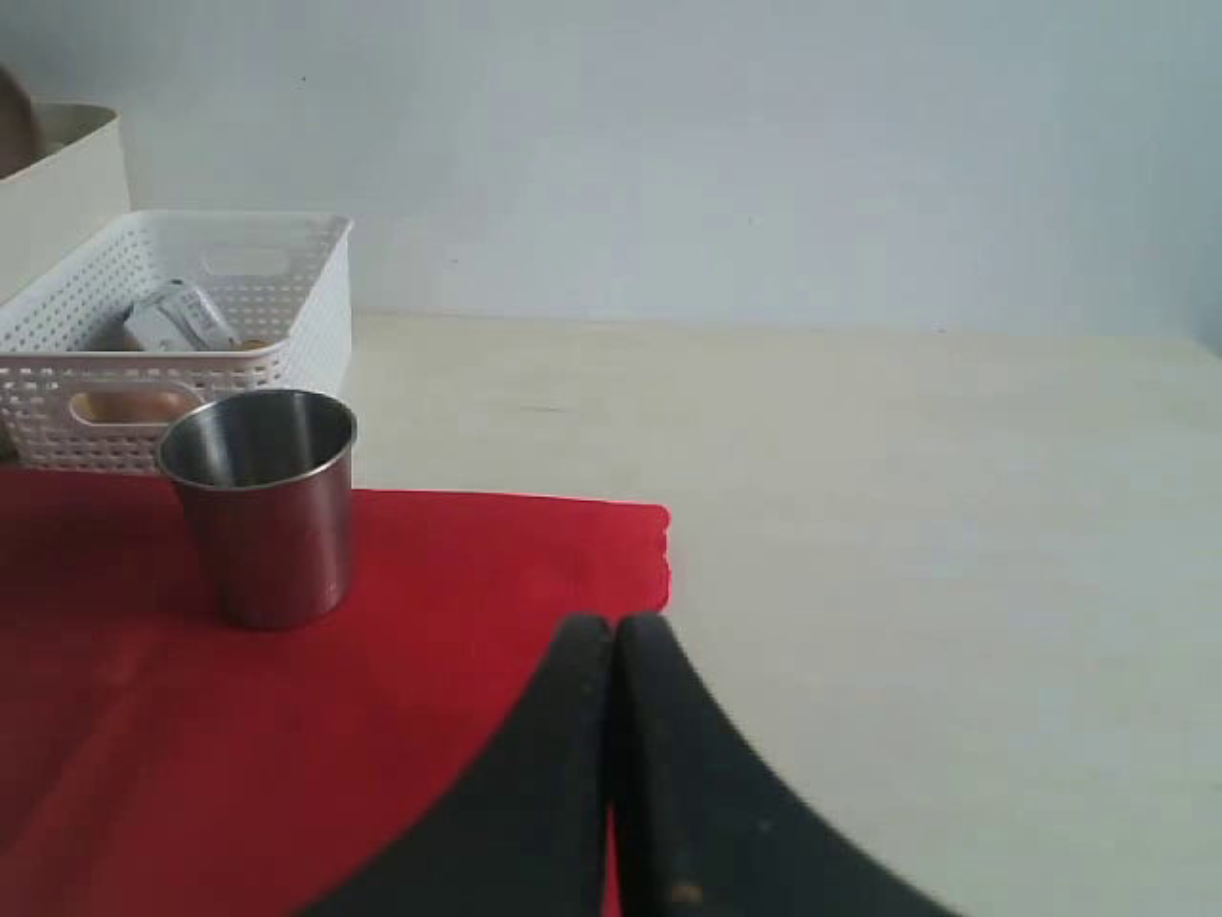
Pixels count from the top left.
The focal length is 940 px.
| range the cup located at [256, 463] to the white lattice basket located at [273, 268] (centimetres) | 25.3 |
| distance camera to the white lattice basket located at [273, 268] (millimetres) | 628 |
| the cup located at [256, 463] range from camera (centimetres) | 41.6 |
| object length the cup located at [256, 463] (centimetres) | 10.1 |
